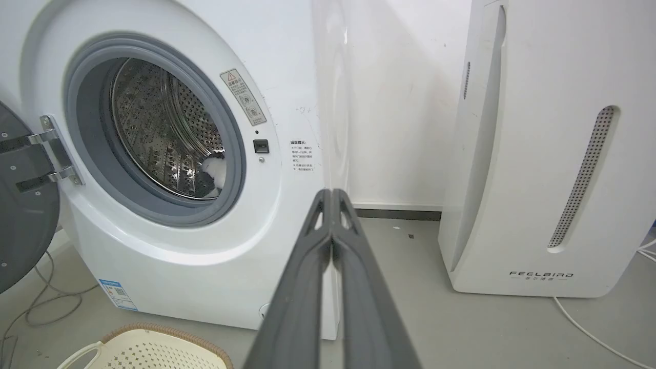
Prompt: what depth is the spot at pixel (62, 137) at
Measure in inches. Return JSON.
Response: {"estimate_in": 17.6}

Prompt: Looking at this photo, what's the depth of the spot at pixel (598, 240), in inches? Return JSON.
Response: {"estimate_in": 20.2}

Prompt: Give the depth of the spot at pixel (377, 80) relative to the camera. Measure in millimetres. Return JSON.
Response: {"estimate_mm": 780}

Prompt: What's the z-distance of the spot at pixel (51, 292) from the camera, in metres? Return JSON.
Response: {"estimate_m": 0.771}

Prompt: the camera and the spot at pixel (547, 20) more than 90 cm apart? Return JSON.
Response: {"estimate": false}

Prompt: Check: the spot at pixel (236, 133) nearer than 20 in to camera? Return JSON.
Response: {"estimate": true}

